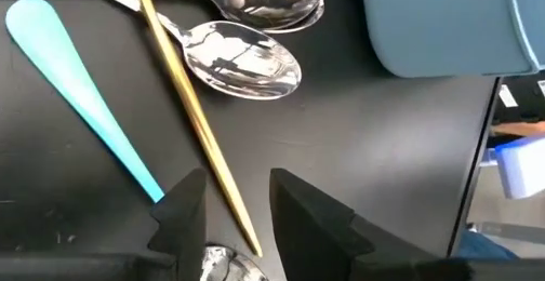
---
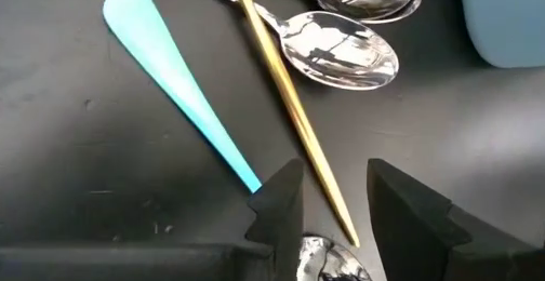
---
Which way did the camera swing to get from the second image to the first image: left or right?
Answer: right
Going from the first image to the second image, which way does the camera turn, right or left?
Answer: left
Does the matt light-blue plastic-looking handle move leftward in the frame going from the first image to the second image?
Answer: no
